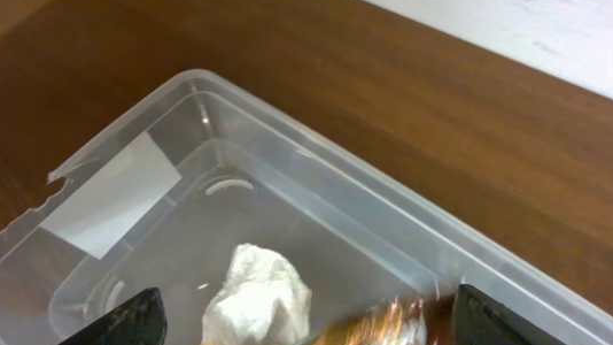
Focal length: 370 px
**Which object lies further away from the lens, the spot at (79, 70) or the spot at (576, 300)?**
the spot at (79, 70)

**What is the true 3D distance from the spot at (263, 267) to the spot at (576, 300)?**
7.2 inches

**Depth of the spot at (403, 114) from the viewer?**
14.0 inches

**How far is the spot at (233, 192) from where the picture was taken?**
12.4 inches

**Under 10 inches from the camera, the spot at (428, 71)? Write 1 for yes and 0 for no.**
0

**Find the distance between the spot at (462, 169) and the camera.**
12.7 inches

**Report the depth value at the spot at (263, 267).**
10.4 inches

